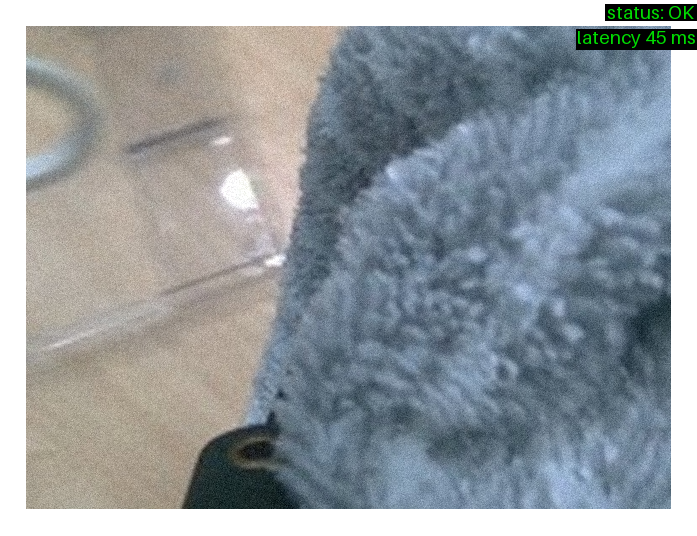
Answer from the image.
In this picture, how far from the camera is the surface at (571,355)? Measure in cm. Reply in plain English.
It's 6.2 cm away.
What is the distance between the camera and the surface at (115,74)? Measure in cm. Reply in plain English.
33.1 cm.
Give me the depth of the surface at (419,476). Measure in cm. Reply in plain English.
Its depth is about 6.3 cm.
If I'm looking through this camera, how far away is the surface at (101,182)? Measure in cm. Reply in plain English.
30.5 cm.
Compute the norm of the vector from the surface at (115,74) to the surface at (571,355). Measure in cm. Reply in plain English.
The distance is about 30.8 cm.
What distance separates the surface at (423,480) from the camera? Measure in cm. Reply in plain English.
6.3 cm.
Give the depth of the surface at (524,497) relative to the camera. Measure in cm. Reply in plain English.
About 6.1 cm from the camera.
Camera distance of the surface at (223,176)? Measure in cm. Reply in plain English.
Its depth is about 30.1 cm.
